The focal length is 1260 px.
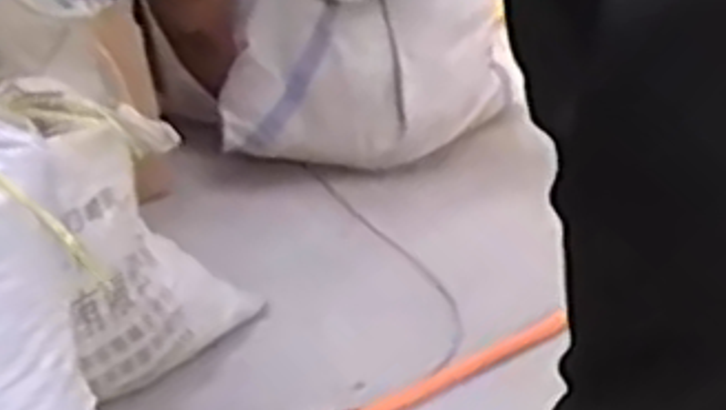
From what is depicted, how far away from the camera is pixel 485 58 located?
216.4 centimetres

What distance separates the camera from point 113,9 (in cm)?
199.4

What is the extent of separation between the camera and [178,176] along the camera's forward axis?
83.08 inches

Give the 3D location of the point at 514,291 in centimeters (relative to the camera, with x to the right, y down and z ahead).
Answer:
(21.3, 12.1, 176.2)

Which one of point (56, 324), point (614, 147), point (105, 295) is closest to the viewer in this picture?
point (614, 147)

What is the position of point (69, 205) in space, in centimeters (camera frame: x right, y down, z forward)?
(-38.7, 0.0, 166.5)

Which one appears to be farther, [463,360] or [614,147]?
[463,360]

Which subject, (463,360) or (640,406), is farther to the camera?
(463,360)

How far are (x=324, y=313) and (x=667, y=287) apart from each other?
45.83 inches

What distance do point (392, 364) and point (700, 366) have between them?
3.387 ft

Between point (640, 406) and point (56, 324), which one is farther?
point (56, 324)

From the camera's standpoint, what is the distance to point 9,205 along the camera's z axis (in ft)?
4.587

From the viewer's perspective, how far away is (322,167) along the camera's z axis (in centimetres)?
228.6

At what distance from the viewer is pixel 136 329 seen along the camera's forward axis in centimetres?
163.0

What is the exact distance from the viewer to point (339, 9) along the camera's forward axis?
2.182 metres

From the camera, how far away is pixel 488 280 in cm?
180.2

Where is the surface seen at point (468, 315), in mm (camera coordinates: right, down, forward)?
(147, 155, 1753)

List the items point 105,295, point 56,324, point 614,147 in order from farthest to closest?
point 105,295, point 56,324, point 614,147

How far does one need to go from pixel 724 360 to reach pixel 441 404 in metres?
0.986

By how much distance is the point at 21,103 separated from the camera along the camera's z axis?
1.700 metres

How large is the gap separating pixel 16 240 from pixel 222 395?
42.5 cm

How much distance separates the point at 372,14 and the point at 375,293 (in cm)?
57.4

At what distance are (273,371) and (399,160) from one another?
70.1cm
